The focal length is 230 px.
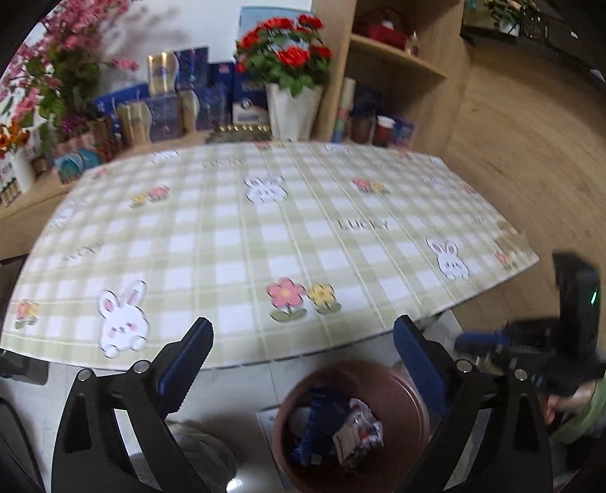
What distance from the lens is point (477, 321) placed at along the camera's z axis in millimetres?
711

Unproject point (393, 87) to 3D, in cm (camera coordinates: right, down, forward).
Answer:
(42.3, -75.9, 81.4)

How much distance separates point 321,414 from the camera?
308mm

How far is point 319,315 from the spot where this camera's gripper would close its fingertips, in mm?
121

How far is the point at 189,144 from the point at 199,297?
60.0 centimetres

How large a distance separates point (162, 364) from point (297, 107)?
2.275 ft

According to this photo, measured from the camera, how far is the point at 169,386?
0.212ft

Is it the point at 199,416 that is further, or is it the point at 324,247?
the point at 199,416

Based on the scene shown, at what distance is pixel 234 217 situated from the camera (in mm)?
344

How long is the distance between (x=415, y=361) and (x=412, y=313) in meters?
0.20

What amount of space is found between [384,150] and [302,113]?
11.52 inches

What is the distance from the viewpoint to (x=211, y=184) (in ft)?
1.33

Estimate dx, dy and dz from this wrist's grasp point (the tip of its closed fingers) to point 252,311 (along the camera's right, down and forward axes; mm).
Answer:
(-51, 28, 108)

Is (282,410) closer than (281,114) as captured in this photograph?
Yes

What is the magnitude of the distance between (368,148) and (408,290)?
54.2 cm

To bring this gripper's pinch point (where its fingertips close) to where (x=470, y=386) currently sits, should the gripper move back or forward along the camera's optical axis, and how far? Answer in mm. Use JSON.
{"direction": "back", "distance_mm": 76}

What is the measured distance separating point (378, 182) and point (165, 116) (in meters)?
0.71

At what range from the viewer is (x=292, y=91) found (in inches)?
19.01

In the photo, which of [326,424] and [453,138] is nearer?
[326,424]

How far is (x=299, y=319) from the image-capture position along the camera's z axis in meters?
0.24

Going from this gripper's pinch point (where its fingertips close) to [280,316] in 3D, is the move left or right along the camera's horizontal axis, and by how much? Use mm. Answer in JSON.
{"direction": "left", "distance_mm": 22}

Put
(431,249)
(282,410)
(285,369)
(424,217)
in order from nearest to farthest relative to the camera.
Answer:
1. (282,410)
2. (431,249)
3. (424,217)
4. (285,369)

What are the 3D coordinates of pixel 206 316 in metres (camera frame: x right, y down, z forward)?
(-0.100, 0.068, 0.225)

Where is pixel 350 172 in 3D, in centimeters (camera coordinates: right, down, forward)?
(11.2, -18.2, 50.6)

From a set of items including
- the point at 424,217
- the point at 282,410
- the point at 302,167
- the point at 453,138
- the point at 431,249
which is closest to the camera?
the point at 282,410

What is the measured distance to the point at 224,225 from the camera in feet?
1.08

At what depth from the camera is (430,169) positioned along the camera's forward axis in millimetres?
647
